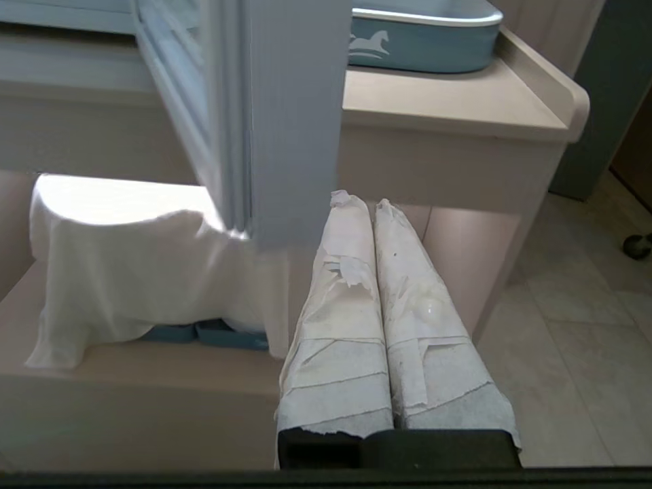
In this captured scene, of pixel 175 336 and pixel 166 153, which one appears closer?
pixel 166 153

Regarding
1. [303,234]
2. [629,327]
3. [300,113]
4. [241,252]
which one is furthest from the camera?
[629,327]

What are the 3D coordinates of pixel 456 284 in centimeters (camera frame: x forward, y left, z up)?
(68.3, -20.3, -6.3)

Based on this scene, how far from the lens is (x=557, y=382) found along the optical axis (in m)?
1.26

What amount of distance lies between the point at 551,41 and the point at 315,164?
3.496 ft

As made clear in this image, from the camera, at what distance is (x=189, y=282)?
0.69 meters

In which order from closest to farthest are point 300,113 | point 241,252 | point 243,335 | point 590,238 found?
1. point 300,113
2. point 241,252
3. point 243,335
4. point 590,238

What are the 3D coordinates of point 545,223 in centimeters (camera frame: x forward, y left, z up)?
(178.9, -90.4, 8.5)

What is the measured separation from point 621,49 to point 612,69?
0.08 meters

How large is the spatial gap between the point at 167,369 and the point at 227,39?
27.72 inches

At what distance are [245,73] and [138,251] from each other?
0.59 meters

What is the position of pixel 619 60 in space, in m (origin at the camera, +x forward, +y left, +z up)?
(1.668, -1.137, 0.714)

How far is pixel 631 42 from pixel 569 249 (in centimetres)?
81.3

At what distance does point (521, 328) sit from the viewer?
139.1 centimetres

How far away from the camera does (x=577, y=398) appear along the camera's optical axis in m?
1.22

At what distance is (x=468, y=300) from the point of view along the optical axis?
2.069 feet

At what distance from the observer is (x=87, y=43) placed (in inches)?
19.03

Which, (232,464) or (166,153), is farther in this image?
(232,464)

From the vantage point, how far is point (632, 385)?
1272 mm

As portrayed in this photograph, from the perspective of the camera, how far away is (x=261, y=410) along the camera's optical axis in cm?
75.5

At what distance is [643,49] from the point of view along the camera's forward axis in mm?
1634

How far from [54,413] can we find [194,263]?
412 millimetres

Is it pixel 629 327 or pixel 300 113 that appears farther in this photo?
pixel 629 327
